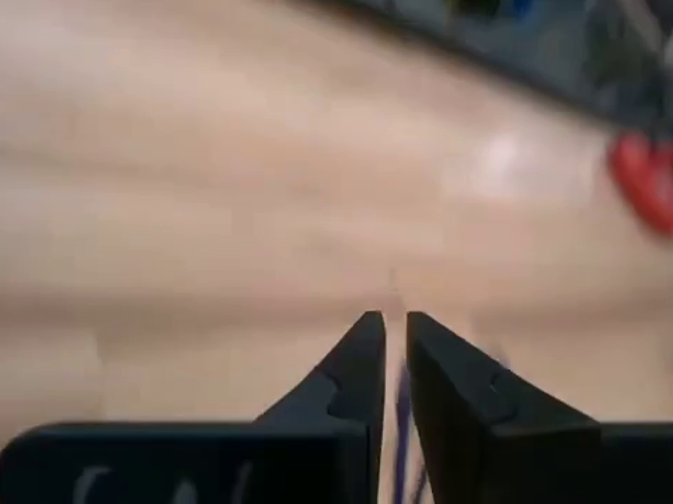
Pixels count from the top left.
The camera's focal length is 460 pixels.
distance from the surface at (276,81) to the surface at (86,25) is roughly 4.3 inches
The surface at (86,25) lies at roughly 9.4 inches from the camera.
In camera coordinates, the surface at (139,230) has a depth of 8.0 inches.
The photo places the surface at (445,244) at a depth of 12.5 inches.
